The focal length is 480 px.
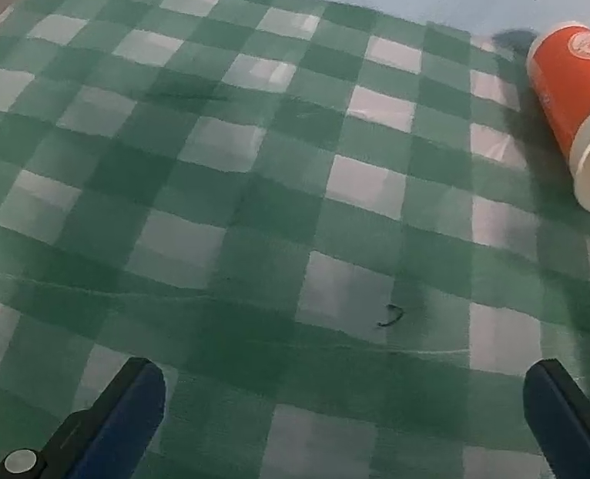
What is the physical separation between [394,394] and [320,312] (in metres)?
0.041

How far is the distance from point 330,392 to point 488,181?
13.7 cm

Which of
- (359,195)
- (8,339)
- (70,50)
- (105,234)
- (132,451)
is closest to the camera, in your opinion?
(132,451)

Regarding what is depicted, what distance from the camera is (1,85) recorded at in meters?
0.221

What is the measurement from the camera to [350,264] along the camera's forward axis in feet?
0.619

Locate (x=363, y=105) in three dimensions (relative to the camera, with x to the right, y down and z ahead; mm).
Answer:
(36, -72, 244)

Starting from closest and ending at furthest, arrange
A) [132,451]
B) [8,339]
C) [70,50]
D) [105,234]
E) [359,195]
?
[132,451], [8,339], [105,234], [359,195], [70,50]

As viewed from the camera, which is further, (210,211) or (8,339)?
(210,211)

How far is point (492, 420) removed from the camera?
159 mm

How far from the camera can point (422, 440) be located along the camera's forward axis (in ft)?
0.500

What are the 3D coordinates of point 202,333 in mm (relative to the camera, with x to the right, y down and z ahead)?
(-34, 33, 165)

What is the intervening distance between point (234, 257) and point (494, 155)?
0.496 ft

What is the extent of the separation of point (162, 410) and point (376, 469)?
0.257 ft

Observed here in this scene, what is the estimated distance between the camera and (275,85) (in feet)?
0.798

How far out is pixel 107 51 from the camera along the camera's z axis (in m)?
0.244

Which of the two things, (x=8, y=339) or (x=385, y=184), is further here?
(x=385, y=184)

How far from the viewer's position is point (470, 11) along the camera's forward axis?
0.293m

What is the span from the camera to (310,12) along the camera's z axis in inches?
11.44

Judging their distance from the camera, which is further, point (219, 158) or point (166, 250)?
point (219, 158)

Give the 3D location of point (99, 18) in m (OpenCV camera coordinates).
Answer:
(-0.128, -0.138, 0.261)

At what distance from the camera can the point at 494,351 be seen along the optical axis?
0.175 meters

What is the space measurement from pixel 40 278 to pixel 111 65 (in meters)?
0.131

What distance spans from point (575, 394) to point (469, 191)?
0.148m
